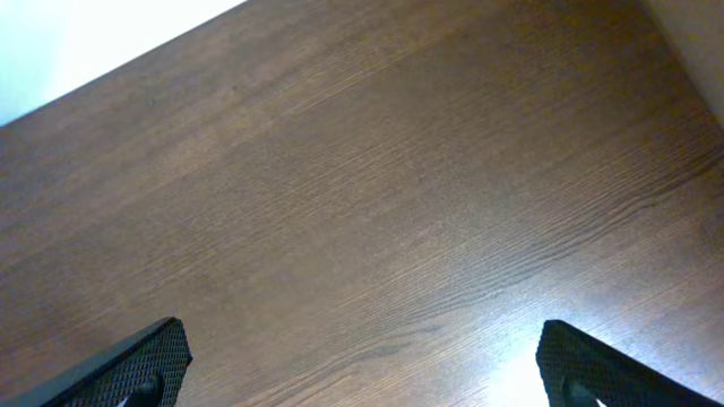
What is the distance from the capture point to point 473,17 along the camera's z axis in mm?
411

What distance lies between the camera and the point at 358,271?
386 millimetres

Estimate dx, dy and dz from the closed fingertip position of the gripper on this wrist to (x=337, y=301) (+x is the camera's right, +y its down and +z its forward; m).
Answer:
(-0.022, 0.069, 0.289)

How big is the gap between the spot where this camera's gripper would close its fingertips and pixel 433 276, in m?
0.303

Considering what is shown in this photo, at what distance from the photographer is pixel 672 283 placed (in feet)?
1.244

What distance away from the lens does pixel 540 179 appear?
39.2 cm

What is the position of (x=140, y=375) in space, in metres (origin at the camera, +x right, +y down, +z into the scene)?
(-0.046, 0.036, 0.076)

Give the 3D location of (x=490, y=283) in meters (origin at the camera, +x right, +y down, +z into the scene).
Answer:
(0.138, 0.085, 0.383)

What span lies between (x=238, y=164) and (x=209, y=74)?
0.358ft

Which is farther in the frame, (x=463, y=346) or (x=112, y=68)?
(x=112, y=68)

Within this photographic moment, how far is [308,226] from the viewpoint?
0.391 metres

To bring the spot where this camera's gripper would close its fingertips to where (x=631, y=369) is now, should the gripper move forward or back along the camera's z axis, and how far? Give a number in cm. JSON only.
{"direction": "back", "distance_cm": 2.9}

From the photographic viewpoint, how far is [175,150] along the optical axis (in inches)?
15.82

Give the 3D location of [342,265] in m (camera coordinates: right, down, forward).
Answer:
(-0.017, 0.066, 0.387)

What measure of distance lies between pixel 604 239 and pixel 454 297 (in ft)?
0.563

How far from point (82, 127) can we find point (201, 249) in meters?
0.196

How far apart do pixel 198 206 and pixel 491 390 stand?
36.2cm

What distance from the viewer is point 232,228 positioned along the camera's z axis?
39.3 centimetres

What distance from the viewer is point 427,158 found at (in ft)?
1.301

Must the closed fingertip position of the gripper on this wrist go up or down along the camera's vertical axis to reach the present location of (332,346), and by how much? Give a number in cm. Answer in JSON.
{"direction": "down", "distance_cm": 11.5}

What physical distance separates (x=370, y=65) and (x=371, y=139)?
0.085m

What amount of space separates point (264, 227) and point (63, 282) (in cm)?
22.3

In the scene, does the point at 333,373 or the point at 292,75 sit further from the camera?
the point at 292,75

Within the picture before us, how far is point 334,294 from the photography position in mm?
384
